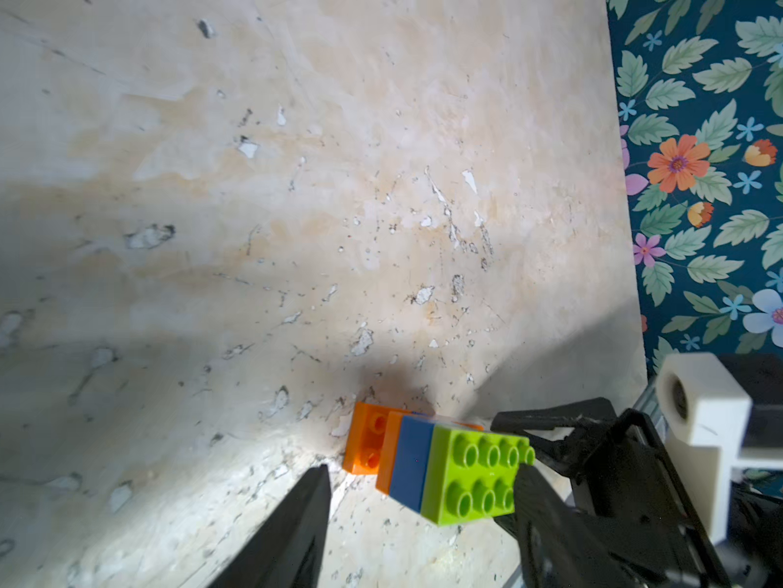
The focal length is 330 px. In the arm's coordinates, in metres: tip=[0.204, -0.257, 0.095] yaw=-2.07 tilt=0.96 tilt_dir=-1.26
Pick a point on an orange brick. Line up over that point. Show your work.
Orange brick: pixel (369, 419)
Where the gripper would land: (301, 433)
Gap right in the picture: about 0.030 m
Gap up in the picture: about 0.003 m
Picture right, in the arm's axes = (cos(yaw), sin(yaw)) = (cos(-2.07), sin(-2.07)) = (-0.479, -0.878)
Picture up, in the arm's axes = (-sin(yaw), cos(yaw)) = (0.878, -0.479)
Move = gap right * picture right + gap up * picture up = 0.030 * (-0.479, -0.878) + 0.003 * (0.878, -0.479) = (-0.012, -0.028) m
Target = tip + move = (0.204, -0.257) + (-0.012, -0.028) = (0.192, -0.285) m
Length of the move = sqrt((-0.012)^2 + (-0.028)^2) = 0.030 m
Already lined up (within 0.02 m)? 0.030 >= 0.02, so no
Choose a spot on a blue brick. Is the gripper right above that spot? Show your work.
Blue brick: pixel (415, 439)
Where the gripper would land: (301, 433)
Gap right in the picture: about 0.026 m
Gap up in the picture: about 0.000 m
Picture right, in the arm's axes = (cos(yaw), sin(yaw)) = (cos(-2.07), sin(-2.07)) = (-0.479, -0.878)
Picture up, in the arm's axes = (-sin(yaw), cos(yaw)) = (0.878, -0.479)
Move = gap right * picture right + gap up * picture up = 0.026 * (-0.479, -0.878) + 0.000 * (0.878, -0.479) = (-0.012, -0.023) m
Target = tip + move = (0.204, -0.257) + (-0.012, -0.023) = (0.192, -0.280) m
Length of the move = sqrt((-0.012)^2 + (-0.023)^2) = 0.026 m
Lined up (within 0.02 m)? 0.026 >= 0.02, so no
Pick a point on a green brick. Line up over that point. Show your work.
Green brick: pixel (473, 460)
Where the gripper would land: (301, 433)
Gap right in the picture: about 0.038 m
Gap up in the picture: about -0.005 m
Picture right, in the arm's axes = (cos(yaw), sin(yaw)) = (cos(-2.07), sin(-2.07)) = (-0.479, -0.878)
Picture up, in the arm's axes = (-sin(yaw), cos(yaw)) = (0.878, -0.479)
Move = gap right * picture right + gap up * picture up = 0.038 * (-0.479, -0.878) + (-0.005) * (0.878, -0.479) = (-0.023, -0.031) m
Target = tip + move = (0.204, -0.257) + (-0.023, -0.031) = (0.181, -0.288) m
Length of the move = sqrt((-0.023)^2 + (-0.031)^2) = 0.039 m
Already lined up (within 0.02 m)? 0.039 >= 0.02, so no
